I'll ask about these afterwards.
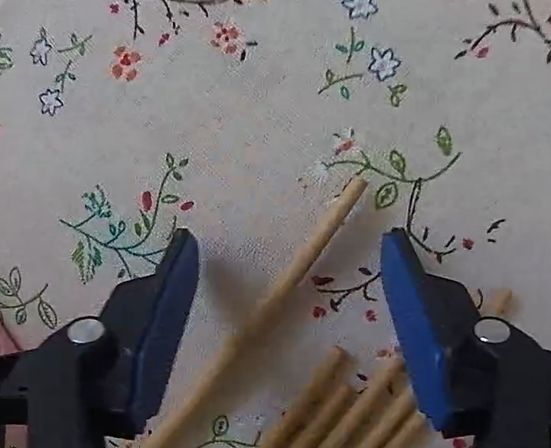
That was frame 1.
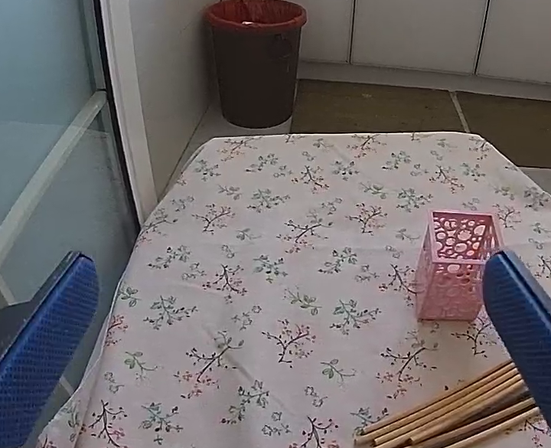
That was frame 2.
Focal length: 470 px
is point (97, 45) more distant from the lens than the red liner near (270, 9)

no

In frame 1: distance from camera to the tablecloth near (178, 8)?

approx. 12.6 centimeters

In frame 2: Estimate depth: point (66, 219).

approx. 43.0 centimeters

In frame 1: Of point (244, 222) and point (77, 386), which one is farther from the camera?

point (244, 222)

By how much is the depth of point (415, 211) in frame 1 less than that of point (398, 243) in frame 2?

45.3 centimeters

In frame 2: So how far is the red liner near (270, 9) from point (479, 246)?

approx. 97.9 centimeters

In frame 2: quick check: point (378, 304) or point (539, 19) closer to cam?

point (378, 304)

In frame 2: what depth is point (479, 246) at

approx. 47.1 centimeters

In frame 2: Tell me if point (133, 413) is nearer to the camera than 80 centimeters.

yes

